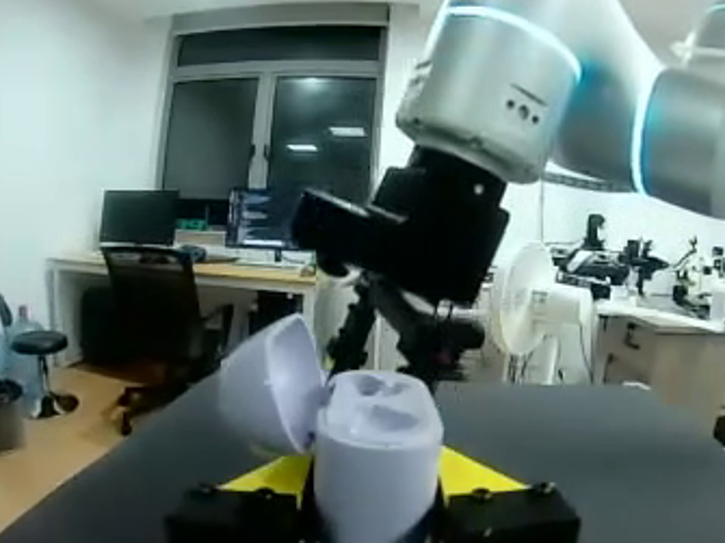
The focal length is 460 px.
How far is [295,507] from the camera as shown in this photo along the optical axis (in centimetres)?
8.3

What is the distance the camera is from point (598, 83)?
24.0 centimetres

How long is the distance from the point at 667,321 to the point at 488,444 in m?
1.26

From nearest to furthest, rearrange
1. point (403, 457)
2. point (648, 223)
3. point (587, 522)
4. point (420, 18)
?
1. point (403, 457)
2. point (587, 522)
3. point (648, 223)
4. point (420, 18)

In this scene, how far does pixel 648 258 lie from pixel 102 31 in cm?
345.8

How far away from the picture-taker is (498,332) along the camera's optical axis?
1183mm

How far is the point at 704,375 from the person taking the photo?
1269mm

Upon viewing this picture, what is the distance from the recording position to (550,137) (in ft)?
0.78

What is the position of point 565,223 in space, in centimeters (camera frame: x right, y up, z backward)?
(127.0, 30.1, -264.2)

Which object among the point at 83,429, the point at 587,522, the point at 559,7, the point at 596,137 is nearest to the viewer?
the point at 559,7

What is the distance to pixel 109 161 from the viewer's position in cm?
275.2

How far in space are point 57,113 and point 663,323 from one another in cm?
320.9

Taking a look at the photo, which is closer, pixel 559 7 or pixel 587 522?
pixel 559 7

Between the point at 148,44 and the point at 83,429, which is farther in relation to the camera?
the point at 148,44

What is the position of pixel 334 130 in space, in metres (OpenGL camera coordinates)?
(-0.194, 0.963, -3.016)

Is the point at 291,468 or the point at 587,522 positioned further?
the point at 587,522

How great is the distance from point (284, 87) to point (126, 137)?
4.001 feet

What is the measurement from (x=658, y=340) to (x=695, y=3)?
221.2 cm

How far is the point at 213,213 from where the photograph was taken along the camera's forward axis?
3.17 meters

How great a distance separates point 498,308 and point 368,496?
1146 millimetres

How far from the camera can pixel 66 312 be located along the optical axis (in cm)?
243.9

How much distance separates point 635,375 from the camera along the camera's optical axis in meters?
1.43

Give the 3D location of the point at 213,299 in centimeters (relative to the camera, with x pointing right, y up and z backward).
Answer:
(-82.2, -15.3, -241.4)
